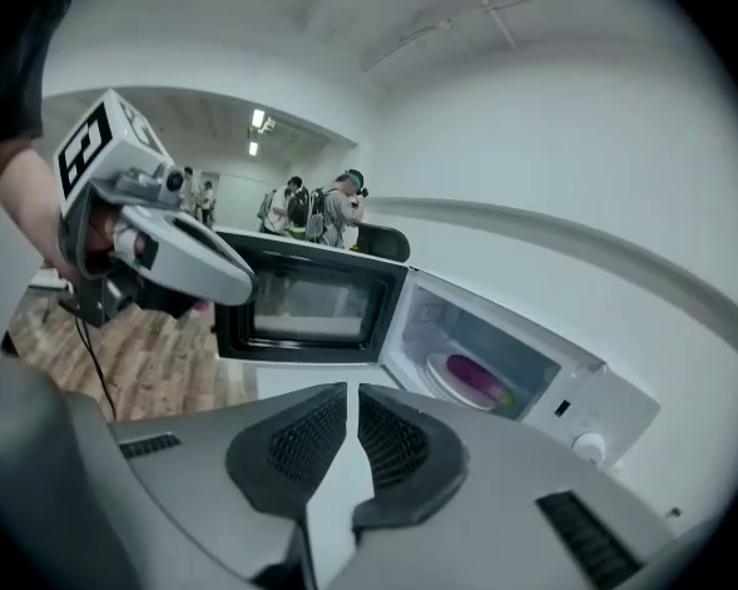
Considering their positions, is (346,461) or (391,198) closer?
(346,461)

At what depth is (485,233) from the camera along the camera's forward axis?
1237 mm

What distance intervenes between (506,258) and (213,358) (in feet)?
7.18

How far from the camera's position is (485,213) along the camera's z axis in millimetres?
1226

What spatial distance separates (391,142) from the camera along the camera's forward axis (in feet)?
6.00

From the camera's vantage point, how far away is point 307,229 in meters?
1.48

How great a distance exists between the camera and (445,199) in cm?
136.1

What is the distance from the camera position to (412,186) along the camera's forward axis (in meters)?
1.63

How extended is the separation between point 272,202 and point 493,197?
3076 mm

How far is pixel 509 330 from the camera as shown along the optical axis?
0.747 ft

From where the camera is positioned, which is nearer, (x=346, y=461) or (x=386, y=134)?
(x=346, y=461)

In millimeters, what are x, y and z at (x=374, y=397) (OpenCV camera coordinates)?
(3, 55, 95)

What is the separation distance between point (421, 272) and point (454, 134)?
5.486ft

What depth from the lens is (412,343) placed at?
18.81 inches

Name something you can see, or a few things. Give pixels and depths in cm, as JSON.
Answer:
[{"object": "purple eggplant", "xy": [476, 376], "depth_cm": 35.2}]

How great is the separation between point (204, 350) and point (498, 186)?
7.918 feet

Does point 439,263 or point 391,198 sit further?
point 391,198

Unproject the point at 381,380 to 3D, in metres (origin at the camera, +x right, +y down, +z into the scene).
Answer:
(0.030, 0.198, 0.420)
